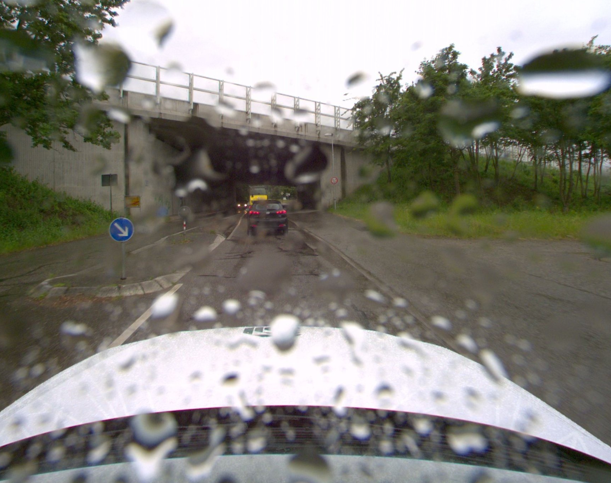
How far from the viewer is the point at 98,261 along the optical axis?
562cm

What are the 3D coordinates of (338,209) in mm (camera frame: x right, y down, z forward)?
(2549, -2659, 28329)

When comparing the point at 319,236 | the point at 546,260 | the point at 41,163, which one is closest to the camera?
the point at 546,260

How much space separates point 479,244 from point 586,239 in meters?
3.09

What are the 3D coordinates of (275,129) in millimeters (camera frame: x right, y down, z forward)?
(-2686, -9780, 29338)

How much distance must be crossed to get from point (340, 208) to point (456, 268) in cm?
2229

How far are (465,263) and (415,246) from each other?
245cm

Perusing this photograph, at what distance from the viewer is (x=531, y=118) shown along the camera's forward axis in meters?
18.9

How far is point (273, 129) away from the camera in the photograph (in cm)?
2920

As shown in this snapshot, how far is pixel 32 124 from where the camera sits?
13.2m

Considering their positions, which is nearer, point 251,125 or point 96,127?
point 96,127

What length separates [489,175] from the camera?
123ft

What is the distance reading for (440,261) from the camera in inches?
321

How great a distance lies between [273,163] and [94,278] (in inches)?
1688

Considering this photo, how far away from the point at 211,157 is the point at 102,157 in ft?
63.3

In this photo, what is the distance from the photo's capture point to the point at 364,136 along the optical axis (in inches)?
1230

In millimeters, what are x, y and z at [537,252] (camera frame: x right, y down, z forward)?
(5563, 195, 9227)

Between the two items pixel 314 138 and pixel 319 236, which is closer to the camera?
pixel 319 236

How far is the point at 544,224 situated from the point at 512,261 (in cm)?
527

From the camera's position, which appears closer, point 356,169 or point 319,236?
point 319,236

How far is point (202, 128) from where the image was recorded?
2668 cm

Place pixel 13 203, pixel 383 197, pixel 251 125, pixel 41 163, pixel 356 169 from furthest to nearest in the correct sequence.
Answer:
pixel 356 169 > pixel 383 197 > pixel 251 125 > pixel 41 163 > pixel 13 203

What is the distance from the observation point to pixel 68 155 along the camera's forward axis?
20619 mm
